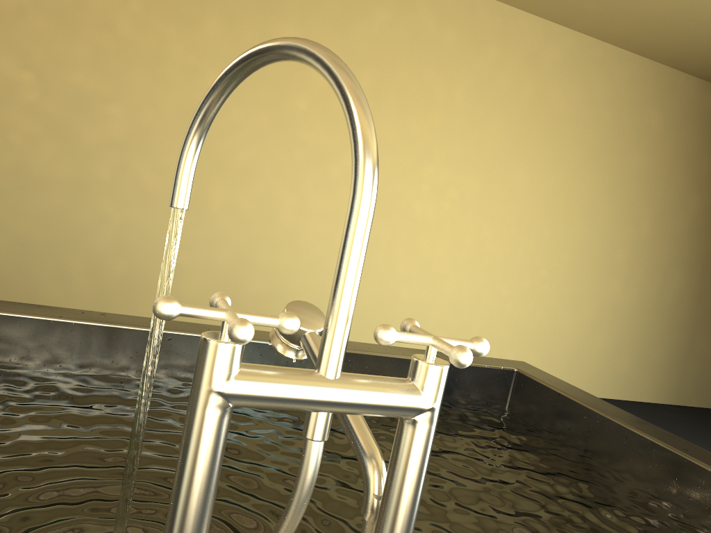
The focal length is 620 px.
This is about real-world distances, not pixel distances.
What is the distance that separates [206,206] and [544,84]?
252 centimetres

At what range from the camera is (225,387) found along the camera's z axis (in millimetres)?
409

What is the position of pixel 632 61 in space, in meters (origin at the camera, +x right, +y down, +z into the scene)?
(2.09, -1.47, 4.63)

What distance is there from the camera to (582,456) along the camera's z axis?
140cm

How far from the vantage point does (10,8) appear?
3.16m

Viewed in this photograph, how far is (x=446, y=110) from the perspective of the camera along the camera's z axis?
413 cm

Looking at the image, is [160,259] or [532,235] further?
[532,235]

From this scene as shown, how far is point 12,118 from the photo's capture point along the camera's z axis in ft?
10.6

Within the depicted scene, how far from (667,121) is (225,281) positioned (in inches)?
143

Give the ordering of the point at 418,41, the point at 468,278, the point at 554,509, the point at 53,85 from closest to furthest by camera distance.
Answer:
the point at 554,509 < the point at 53,85 < the point at 418,41 < the point at 468,278

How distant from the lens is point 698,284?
5.21 metres

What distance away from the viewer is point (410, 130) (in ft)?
13.3

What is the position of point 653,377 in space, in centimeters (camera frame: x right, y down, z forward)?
(251, 101, 517)

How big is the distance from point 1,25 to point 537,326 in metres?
3.92

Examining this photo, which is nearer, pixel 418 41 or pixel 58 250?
pixel 58 250

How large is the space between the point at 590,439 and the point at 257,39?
9.88 feet

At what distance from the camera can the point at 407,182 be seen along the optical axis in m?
4.10

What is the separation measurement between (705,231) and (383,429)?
4.84 meters

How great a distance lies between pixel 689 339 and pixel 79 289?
4.78m

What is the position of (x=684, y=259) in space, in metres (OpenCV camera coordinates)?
(2.73, 0.02, 5.11)

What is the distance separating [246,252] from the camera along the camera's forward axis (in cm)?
378

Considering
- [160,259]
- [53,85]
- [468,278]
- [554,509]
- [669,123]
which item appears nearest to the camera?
[554,509]

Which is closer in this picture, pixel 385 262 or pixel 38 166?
pixel 38 166
